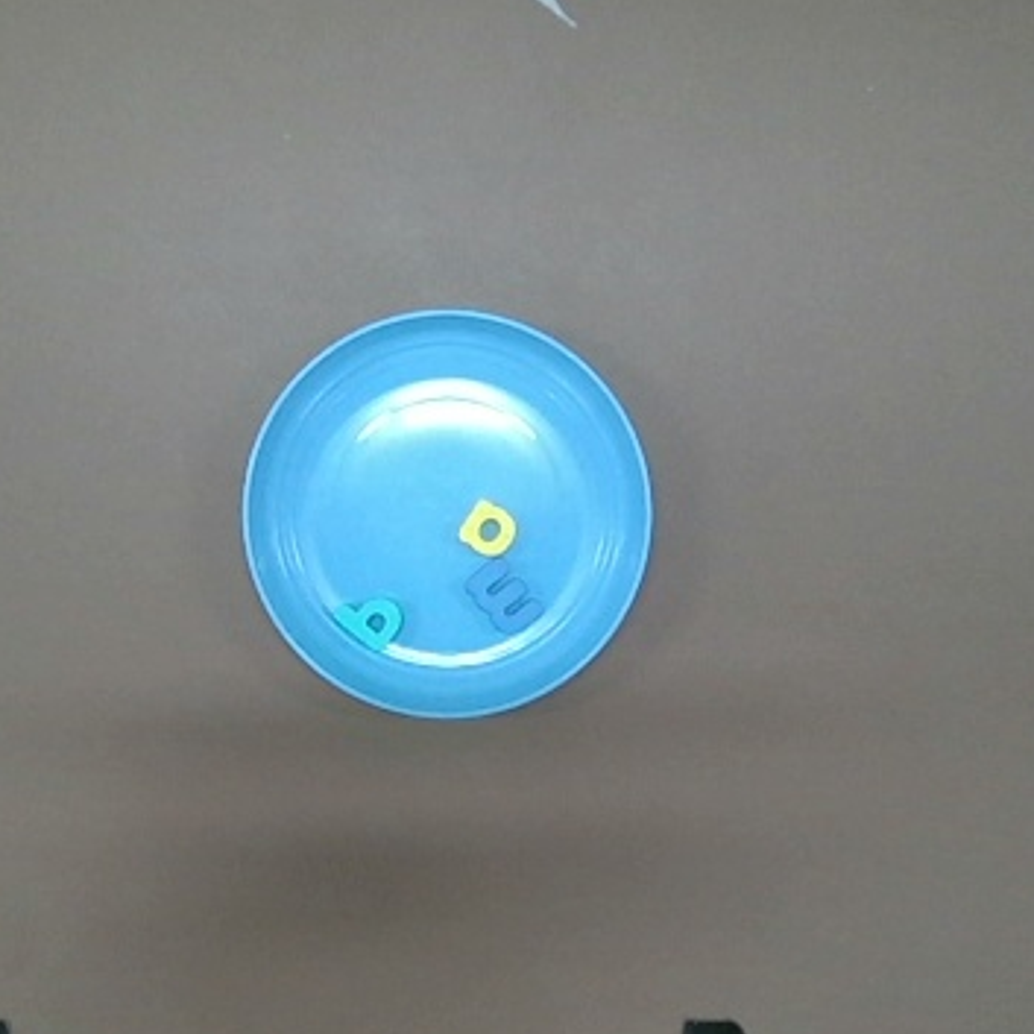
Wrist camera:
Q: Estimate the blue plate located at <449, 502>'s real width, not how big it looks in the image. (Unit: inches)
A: 7.7
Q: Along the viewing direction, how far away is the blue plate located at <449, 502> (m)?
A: 0.566
